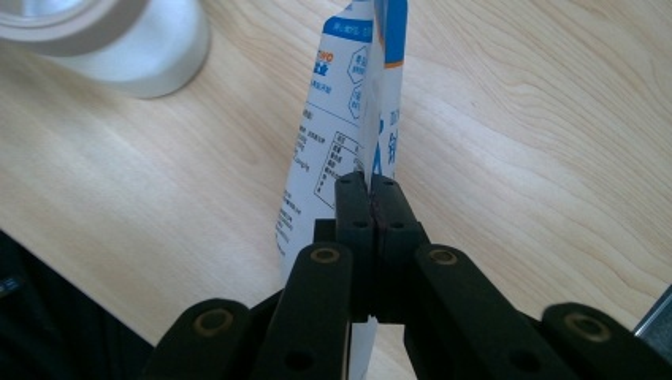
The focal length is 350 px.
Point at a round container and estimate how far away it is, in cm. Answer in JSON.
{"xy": [133, 43], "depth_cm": 15.3}
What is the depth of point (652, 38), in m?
0.234
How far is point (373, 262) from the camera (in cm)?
8.4
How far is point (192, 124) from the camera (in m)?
0.219
